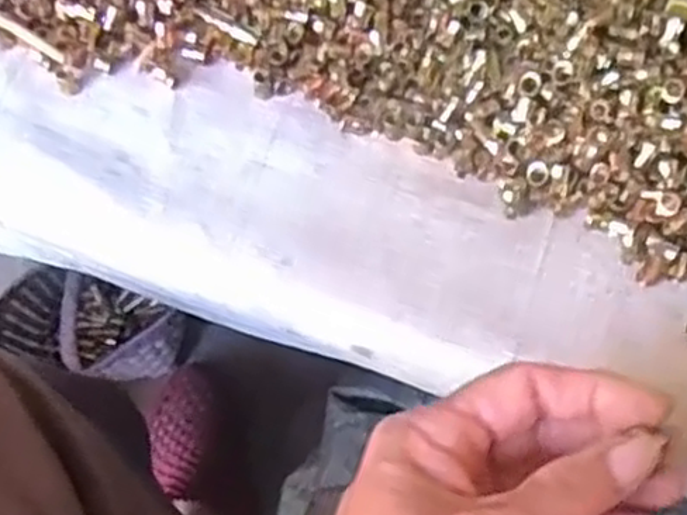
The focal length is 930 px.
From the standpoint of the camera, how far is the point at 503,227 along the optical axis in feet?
1.329

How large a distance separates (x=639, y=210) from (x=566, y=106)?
0.177 ft

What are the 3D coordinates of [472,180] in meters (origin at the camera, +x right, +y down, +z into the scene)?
(0.056, -0.031, 0.416)

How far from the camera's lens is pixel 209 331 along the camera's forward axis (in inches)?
32.40

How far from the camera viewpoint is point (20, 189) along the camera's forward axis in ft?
1.425

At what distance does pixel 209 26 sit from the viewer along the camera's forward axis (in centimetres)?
45.3

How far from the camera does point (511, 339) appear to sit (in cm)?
38.3

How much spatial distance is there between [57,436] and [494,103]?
0.239m

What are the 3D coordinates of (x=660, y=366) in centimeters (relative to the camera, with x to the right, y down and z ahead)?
(12.9, 4.5, 37.4)

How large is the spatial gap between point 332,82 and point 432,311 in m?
0.119

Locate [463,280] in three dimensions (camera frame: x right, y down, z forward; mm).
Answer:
(51, 12, 394)

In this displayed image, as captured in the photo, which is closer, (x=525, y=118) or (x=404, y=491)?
(x=404, y=491)

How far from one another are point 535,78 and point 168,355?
467 millimetres

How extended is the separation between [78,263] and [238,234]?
0.278ft

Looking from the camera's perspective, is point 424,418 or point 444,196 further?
point 444,196

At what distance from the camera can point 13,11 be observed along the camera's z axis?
0.459m

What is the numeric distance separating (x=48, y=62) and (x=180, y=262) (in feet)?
0.389

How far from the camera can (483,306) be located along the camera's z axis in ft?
1.277

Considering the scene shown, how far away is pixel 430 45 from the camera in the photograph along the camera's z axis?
0.432m

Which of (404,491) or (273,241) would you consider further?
(273,241)

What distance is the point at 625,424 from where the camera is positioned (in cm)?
28.8
